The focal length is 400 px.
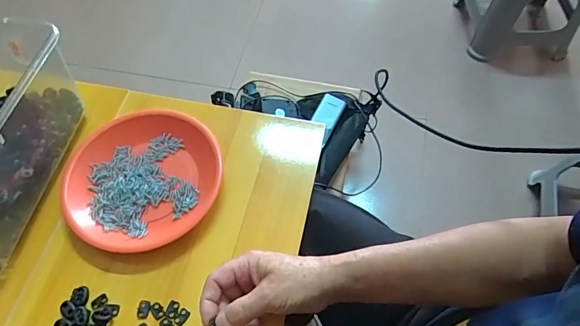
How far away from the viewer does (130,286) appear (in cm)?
46.0

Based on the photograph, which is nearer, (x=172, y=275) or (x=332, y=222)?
(x=172, y=275)

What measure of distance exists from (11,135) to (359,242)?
46.6 cm

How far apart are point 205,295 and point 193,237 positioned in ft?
0.340

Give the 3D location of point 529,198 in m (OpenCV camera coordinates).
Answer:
(0.686, 0.101, 1.155)

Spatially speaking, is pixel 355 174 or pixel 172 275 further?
pixel 355 174

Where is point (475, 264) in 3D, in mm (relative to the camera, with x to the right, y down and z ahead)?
(178, 97, 388)

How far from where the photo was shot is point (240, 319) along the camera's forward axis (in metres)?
0.379

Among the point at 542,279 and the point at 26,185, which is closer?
the point at 542,279

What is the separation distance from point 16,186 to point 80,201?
0.069 meters

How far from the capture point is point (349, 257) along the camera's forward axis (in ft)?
1.310

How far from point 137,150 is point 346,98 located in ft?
1.606

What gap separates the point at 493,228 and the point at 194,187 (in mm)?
343

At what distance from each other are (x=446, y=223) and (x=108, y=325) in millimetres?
994

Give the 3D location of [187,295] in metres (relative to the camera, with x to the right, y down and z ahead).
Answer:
(-0.116, 0.149, 0.454)

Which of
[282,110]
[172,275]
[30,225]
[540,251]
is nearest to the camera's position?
[540,251]

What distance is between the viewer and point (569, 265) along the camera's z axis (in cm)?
36.1

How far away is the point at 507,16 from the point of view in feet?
4.011

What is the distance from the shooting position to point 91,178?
521 millimetres

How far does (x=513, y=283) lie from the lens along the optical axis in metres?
0.383

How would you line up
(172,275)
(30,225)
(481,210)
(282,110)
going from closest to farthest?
1. (172,275)
2. (30,225)
3. (282,110)
4. (481,210)

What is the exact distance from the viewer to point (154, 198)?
508 millimetres

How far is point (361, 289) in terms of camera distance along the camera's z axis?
400 millimetres
